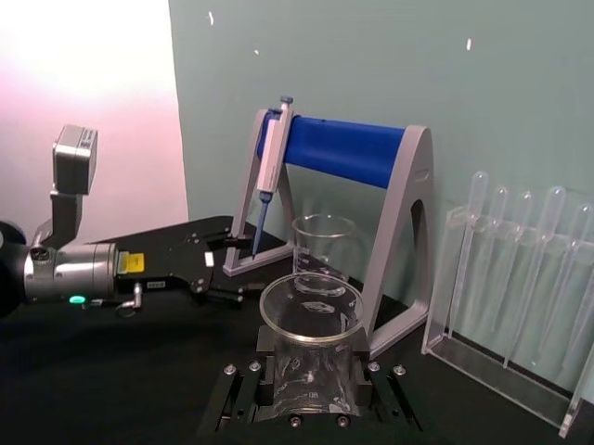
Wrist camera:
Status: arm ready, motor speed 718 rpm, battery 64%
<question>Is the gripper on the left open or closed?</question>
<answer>Open</answer>
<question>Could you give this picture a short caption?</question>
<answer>Robot arm at a lab bench</answer>
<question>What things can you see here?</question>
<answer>Robot arm, beakers, pipette, stand, test tubes, rack</answer>
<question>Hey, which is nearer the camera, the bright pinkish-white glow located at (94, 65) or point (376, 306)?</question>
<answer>point (376, 306)</answer>
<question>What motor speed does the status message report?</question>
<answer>718 rpm</answer>
